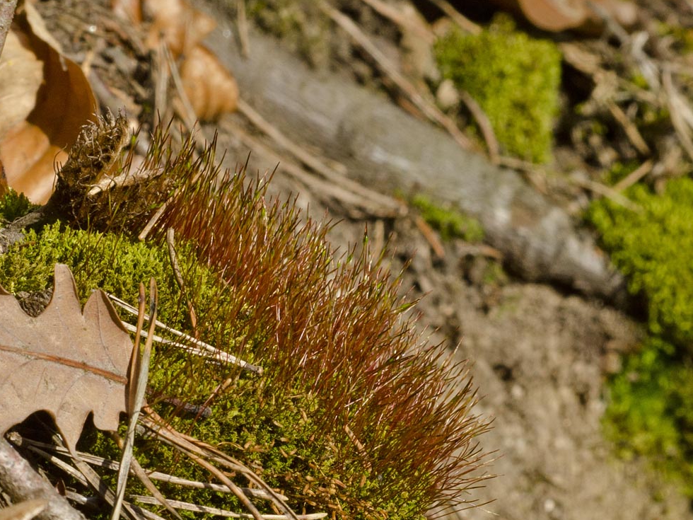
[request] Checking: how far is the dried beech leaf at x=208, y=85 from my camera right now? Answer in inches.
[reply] 11.6 in
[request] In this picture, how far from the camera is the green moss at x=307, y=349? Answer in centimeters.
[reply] 18.8 cm
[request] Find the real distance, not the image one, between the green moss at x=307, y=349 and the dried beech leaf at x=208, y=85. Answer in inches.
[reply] 5.3 in
